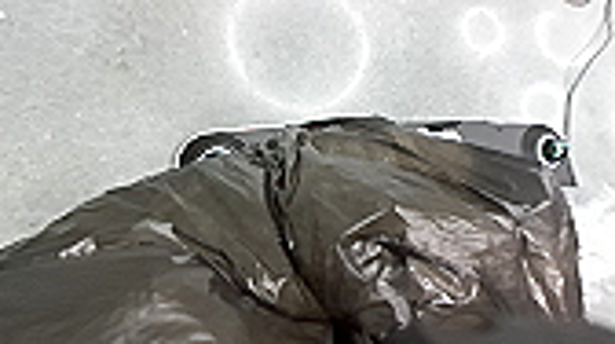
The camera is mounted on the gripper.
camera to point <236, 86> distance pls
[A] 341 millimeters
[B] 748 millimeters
B
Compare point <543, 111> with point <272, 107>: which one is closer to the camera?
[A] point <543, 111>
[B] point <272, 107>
B
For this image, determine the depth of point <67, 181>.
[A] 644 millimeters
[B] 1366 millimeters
A
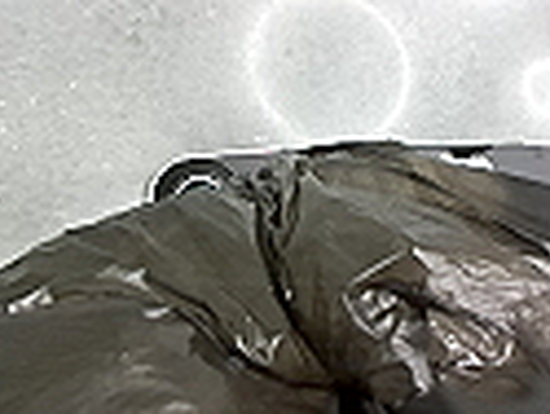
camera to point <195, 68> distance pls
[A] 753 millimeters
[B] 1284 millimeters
A
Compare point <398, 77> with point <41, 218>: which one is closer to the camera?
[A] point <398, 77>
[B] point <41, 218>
B
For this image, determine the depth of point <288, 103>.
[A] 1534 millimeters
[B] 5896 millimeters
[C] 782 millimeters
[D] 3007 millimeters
C
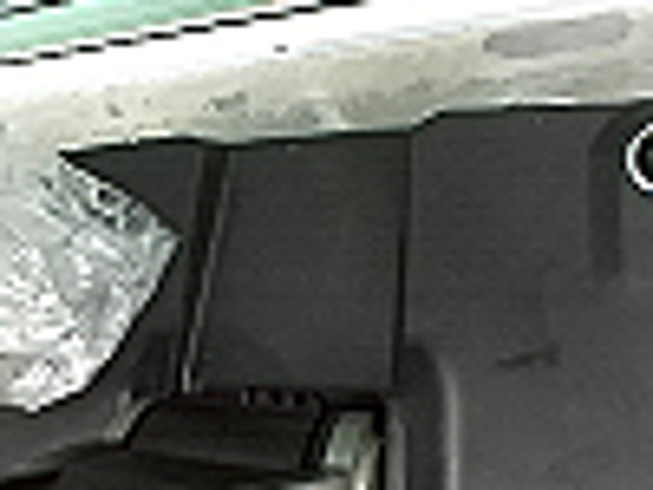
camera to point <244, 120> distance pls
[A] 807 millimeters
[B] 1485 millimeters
A
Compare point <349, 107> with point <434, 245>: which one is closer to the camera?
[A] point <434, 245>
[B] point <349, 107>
A
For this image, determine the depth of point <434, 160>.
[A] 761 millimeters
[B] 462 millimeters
B
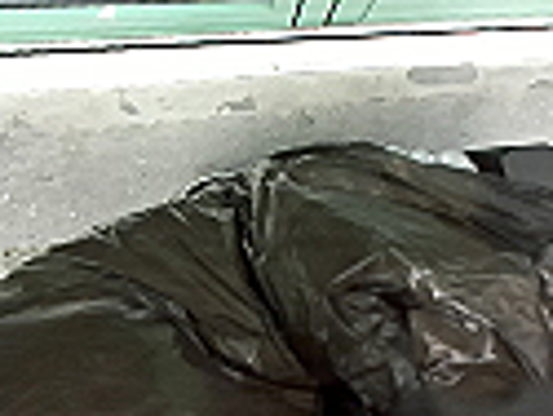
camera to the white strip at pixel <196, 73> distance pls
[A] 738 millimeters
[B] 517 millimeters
A
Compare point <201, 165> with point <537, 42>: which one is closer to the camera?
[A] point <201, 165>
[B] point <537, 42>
A
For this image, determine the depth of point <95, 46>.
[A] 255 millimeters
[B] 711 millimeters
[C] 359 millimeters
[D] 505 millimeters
B
